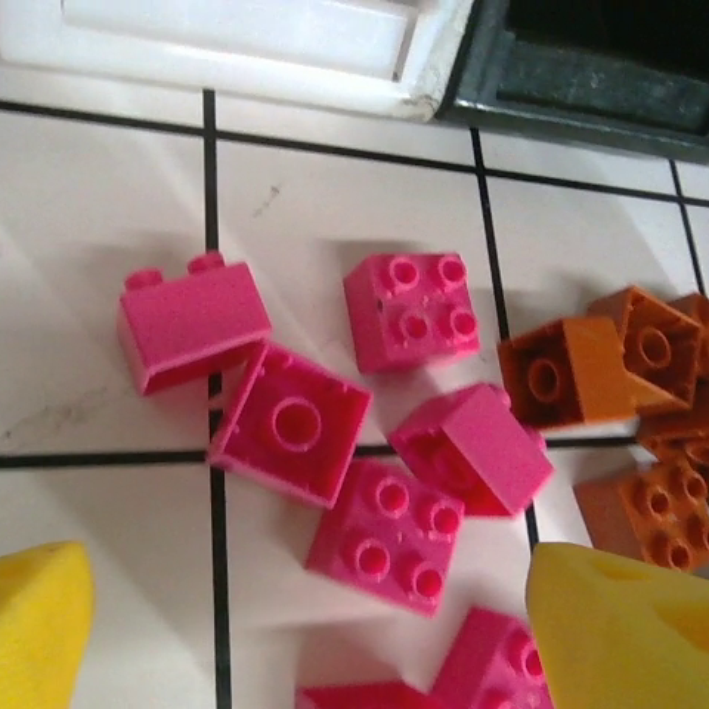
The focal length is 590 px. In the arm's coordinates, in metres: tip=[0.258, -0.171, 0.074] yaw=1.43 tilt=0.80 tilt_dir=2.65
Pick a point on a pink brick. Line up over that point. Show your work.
Pink brick: at (386, 538)
Where the gripper would land: (222, 552)
Offset right in the picture ~ 0.037 m
Offset up in the picture ~ 0.004 m
Picture right, in the arm's axes = (cos(yaw), sin(yaw)) = (cos(1.43), sin(1.43)) = (0.140, 0.990)
Picture up, in the arm's axes = (-sin(yaw), cos(yaw)) = (-0.990, 0.140)
Move = offset right * picture right + offset up * picture up = 0.037 * (0.140, 0.990) + 0.004 * (-0.990, 0.140) = (0.001, 0.037) m
Goal = tip + move = (0.258, -0.171) + (0.001, 0.037) = (0.259, -0.134) m
Length of the move = sqrt(0.001**2 + 0.037**2) = 0.037 m
Lined up before the move (within 0.02 m)? 0.037 >= 0.02, so no
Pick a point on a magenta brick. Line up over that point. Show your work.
Magenta brick: at (461, 442)
Where the gripper would land: (222, 552)
Offset right in the picture ~ 0.053 m
Offset up in the picture ~ 0.028 m
Picture right, in the arm's axes = (cos(yaw), sin(yaw)) = (cos(1.43), sin(1.43)) = (0.140, 0.990)
Picture up, in the arm's axes = (-sin(yaw), cos(yaw)) = (-0.990, 0.140)
Move = offset right * picture right + offset up * picture up = 0.053 * (0.140, 0.990) + 0.028 * (-0.990, 0.140) = (-0.020, 0.056) m
Goal = tip + move = (0.258, -0.171) + (-0.020, 0.056) = (0.238, -0.115) m
Length of the move = sqrt((-0.020)**2 + 0.056**2) = 0.059 m
Lined up before the move (within 0.02 m)? 0.059 >= 0.02, so no
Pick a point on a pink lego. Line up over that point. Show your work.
Pink lego: at (412, 318)
Where the gripper would land: (222, 552)
Offset right in the picture ~ 0.046 m
Offset up in the picture ~ 0.063 m
Picture right, in the arm's axes = (cos(yaw), sin(yaw)) = (cos(1.43), sin(1.43)) = (0.140, 0.990)
Picture up, in the arm's axes = (-sin(yaw), cos(yaw)) = (-0.990, 0.140)
Move = offset right * picture right + offset up * picture up = 0.046 * (0.140, 0.990) + 0.063 * (-0.990, 0.140) = (-0.056, 0.054) m
Goal = tip + move = (0.258, -0.171) + (-0.056, 0.054) = (0.202, -0.117) m
Length of the move = sqrt((-0.056)**2 + 0.054**2) = 0.078 m
Lined up before the move (within 0.02 m)? 0.078 >= 0.02, so no
